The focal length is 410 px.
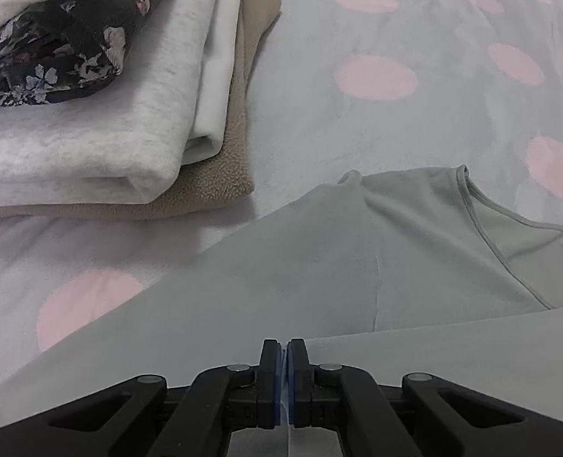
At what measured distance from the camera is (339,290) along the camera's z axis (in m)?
0.222

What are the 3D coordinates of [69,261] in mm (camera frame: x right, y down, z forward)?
(-132, 19, 229)

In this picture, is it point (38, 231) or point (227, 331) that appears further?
point (38, 231)

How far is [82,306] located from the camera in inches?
8.49

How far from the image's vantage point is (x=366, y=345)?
0.205 metres

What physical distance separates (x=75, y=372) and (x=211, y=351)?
0.263 feet

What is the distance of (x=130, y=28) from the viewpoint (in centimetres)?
14.5

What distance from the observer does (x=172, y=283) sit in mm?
224

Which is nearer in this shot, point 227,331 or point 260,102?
point 227,331

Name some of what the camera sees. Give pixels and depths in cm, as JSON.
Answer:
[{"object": "grey-green T-shirt", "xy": [421, 281], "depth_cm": 22.6}]

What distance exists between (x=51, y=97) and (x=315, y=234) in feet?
0.505

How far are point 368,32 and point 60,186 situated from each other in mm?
315

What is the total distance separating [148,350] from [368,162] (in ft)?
0.607

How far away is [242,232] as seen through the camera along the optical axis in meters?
0.235

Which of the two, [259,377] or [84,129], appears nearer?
[259,377]

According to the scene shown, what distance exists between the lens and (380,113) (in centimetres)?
30.1

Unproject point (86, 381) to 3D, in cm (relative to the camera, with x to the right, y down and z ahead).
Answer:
(-10.8, 8.2, 19.5)

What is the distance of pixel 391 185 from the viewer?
0.833ft
